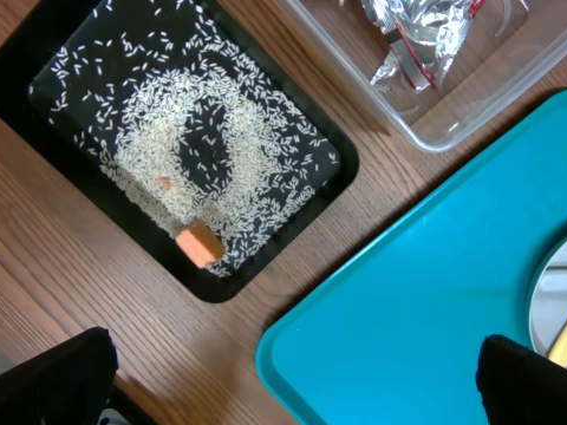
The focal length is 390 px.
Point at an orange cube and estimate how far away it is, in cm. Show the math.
Position in the image: (197, 241)
Opposite edges: (187, 228), (214, 261)
Size in pixels = √((214 − 187)² + (261 − 228)²) = 43 px
Actual size ≈ 3.6 cm
Depth = focal length × actual size / size in pixels = 390 × 3.6 / 43 = 32.7 cm
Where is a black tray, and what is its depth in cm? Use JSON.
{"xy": [53, 21], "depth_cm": 30.7}
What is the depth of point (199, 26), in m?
0.328
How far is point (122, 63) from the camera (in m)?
0.332
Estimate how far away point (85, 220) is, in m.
0.356
